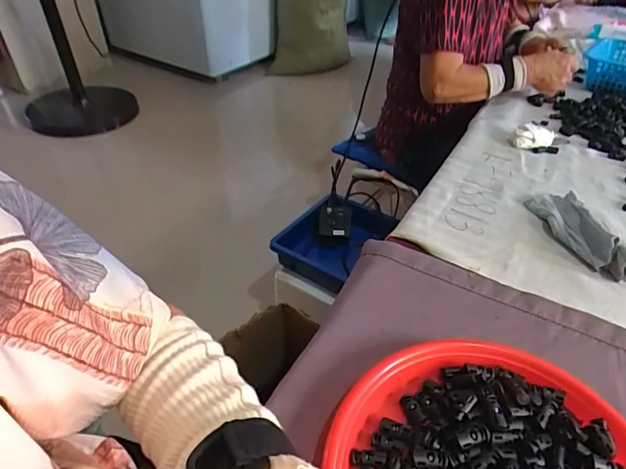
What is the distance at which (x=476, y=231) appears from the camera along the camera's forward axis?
1.933 feet

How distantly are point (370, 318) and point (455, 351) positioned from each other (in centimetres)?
9.5

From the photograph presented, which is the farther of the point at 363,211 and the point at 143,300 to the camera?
the point at 363,211

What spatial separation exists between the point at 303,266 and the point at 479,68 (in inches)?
21.37

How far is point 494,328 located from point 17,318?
415mm

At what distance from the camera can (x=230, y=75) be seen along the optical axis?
7.394 feet

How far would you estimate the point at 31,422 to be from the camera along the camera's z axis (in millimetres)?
228

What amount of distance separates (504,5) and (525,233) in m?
0.647

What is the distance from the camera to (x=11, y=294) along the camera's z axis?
208 mm

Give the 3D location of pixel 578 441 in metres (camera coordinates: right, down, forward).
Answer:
(0.214, 0.167, 0.343)

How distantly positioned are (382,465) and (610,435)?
18.9 centimetres

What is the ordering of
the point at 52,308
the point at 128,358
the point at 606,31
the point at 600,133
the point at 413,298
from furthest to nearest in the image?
the point at 606,31 > the point at 600,133 > the point at 413,298 > the point at 128,358 > the point at 52,308

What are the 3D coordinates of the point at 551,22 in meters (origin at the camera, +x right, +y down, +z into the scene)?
(0.834, -0.743, 1.493)

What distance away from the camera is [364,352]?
1.441 ft

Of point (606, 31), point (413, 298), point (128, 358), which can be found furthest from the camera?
point (606, 31)

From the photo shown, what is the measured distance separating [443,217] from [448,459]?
13.59 inches

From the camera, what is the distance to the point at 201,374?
0.870 ft

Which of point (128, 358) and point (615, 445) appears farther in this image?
point (615, 445)

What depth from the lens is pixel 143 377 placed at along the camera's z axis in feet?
0.881

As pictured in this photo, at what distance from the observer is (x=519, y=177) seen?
0.686 metres

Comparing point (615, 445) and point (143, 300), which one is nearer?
point (143, 300)

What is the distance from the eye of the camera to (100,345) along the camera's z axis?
0.243 meters

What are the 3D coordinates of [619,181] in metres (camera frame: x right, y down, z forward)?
(0.496, -0.085, 0.684)
